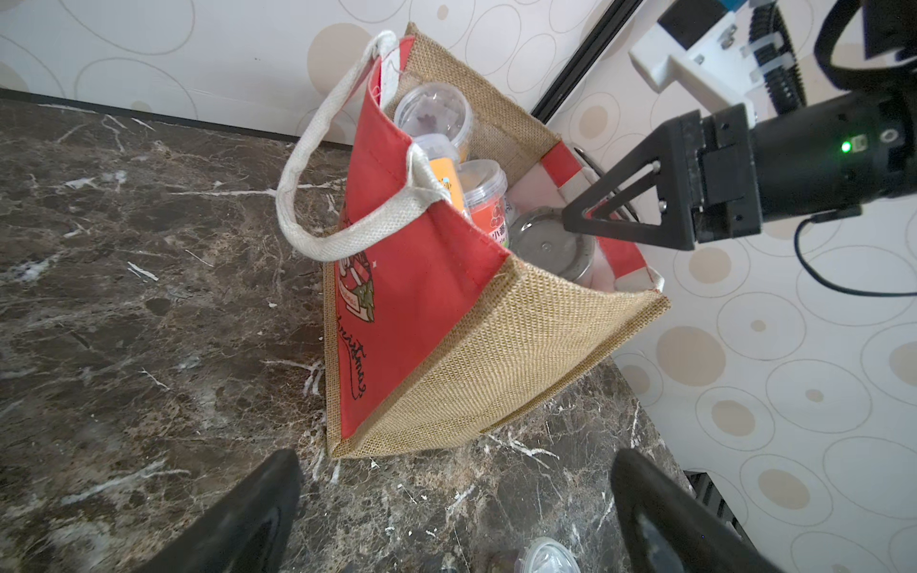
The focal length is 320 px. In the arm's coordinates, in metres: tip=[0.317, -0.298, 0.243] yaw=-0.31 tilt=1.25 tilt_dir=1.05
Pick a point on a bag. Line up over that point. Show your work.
Bag: pixel (460, 335)
Where the gripper would land: (294, 540)
Error right in the image ≈ 0.023 m
Error up in the image ≈ 0.069 m
Image right, in the arm's axes = (cos(yaw), sin(yaw)) = (cos(-0.31), sin(-0.31)) = (0.952, -0.305)
Image up, in the arm's axes = (-sin(yaw), cos(yaw)) = (0.305, 0.952)
Move = error right · image right + error up · image up = 0.023 · (0.952, -0.305) + 0.069 · (0.305, 0.952) = (0.043, 0.059) m
Goal = tip + move = (0.317, -0.298) + (0.043, 0.059) = (0.360, -0.239) m
Length of the move = √(0.043² + 0.059²) = 0.073 m
Lined up already (within 0.02 m)? 0.073 ≥ 0.02, so no
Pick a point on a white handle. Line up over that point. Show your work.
White handle: pixel (421, 192)
Where the gripper would land: (294, 540)
Error right in the image ≈ -0.022 m (measured parallel to the ground, though from here the point appears right of the landing spot)
Error up in the image ≈ 0.111 m
Image right, in the arm's axes = (cos(yaw), sin(yaw)) = (cos(-0.31), sin(-0.31)) = (0.952, -0.305)
Image up, in the arm's axes = (-sin(yaw), cos(yaw)) = (0.305, 0.952)
Move = error right · image right + error up · image up = -0.022 · (0.952, -0.305) + 0.111 · (0.305, 0.952) = (0.013, 0.112) m
Goal = tip + move = (0.317, -0.298) + (0.013, 0.112) = (0.330, -0.186) m
Length of the move = √(0.013² + 0.112²) = 0.113 m
Lined up already (within 0.02 m)? 0.113 ≥ 0.02, so no
